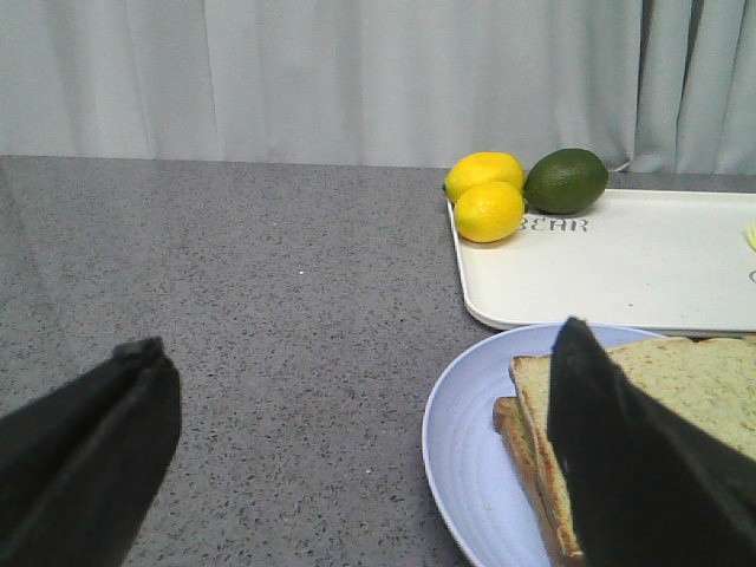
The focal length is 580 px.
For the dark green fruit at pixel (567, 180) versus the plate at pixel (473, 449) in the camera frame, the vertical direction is up.
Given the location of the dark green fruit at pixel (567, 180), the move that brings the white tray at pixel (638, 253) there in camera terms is 5.3 cm to the left, 7.4 cm up and 4.0 cm forward.
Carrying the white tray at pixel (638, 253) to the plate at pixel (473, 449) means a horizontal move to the left in the frame.
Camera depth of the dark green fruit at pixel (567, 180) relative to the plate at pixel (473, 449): farther.
